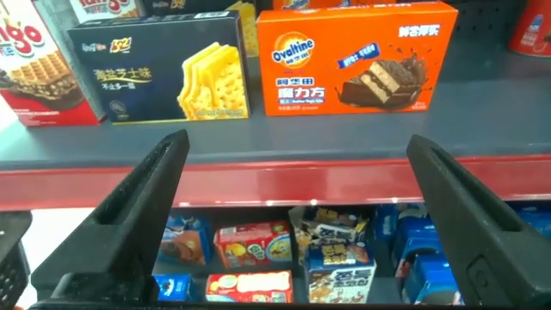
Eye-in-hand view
Query: Along the viewing direction, how far away is the black box at <159, 70>?
Result: About 11.1 inches.
Query: What's the z-distance of the orange box at <357, 56> from the camera?
Result: About 10.6 inches.
Query: How far into the scene is the spot at pixel <130, 195>, counting from the camera?
Result: About 3.6 inches.
Query: ok so the spot at pixel <287, 156> and the spot at pixel <107, 208>, which one is further away from the camera in this shot
Result: The spot at pixel <287, 156>.
Query: How much distance separates the camera from the spot at pixel <342, 85>?
Result: About 11.4 inches.
Query: How far into the scene is the spot at pixel <151, 18>, counting from the camera?
Result: About 10.6 inches.
Query: Find the distance between the spot at pixel <230, 91> and the camera.
Result: About 11.6 inches.
